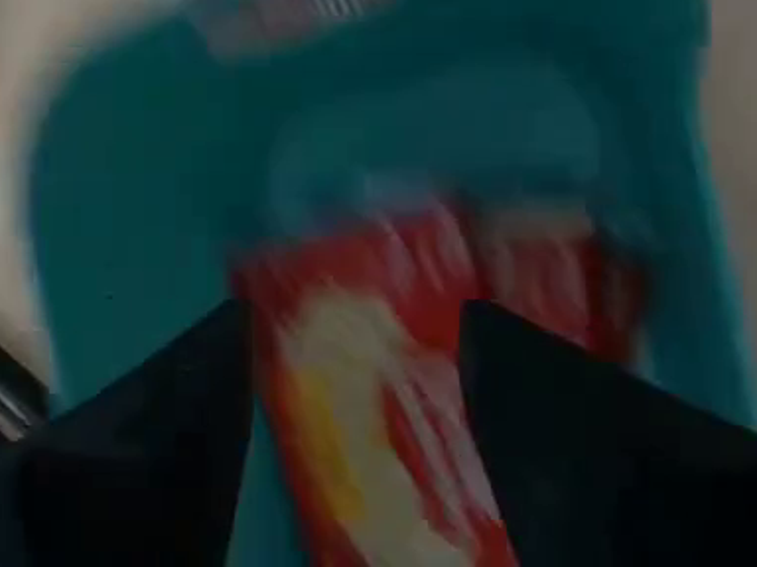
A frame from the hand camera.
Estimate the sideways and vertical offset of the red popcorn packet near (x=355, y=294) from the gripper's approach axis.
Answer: right 0.7 centimetres / down 4.6 centimetres
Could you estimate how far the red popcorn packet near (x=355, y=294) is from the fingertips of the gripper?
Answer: 11.5 centimetres
